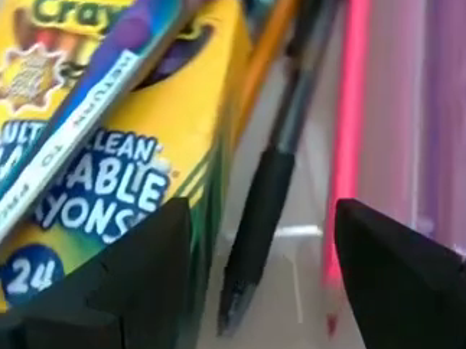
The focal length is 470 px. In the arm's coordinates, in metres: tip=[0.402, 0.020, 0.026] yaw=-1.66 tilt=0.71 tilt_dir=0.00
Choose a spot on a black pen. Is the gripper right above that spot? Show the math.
Black pen: pixel (274, 214)
Where the gripper would land: (258, 234)
Error right in the picture ≈ 0.005 m
Error up in the picture ≈ 0.007 m
Picture right, in the arm's axes = (cos(yaw), sin(yaw)) = (cos(-1.66), sin(-1.66)) = (-0.089, -0.996)
Picture up, in the arm's axes = (-sin(yaw), cos(yaw)) = (0.996, -0.089)
Move = error right · picture right + error up · picture up = 0.005 · (-0.089, -0.996) + 0.007 · (0.996, -0.089) = (0.007, -0.006) m
Target = tip + move = (0.402, 0.020) + (0.007, -0.006) = (0.409, 0.014) m
Distance to move = √(0.007² + (-0.006)²) = 0.009 m
Lined up (within 0.02 m)? 0.009 < 0.02, so yes
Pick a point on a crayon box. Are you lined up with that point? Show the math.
Crayon box: pixel (64, 186)
Where the gripper would land: (258, 234)
Error right in the picture ≈ -0.048 m
Error up in the picture ≈ 0.008 m
Picture right, in the arm's axes = (cos(yaw), sin(yaw)) = (cos(-1.66), sin(-1.66)) = (-0.089, -0.996)
Picture up, in the arm's axes = (-sin(yaw), cos(yaw)) = (0.996, -0.089)
Move = error right · picture right + error up · picture up = -0.048 · (-0.089, -0.996) + 0.008 · (0.996, -0.089) = (0.012, 0.047) m
Target = tip + move = (0.402, 0.020) + (0.012, 0.047) = (0.414, 0.067) m
Distance to move = √(0.012² + 0.047²) = 0.049 m
Lined up (within 0.02 m)? 0.049 ≥ 0.02, so no
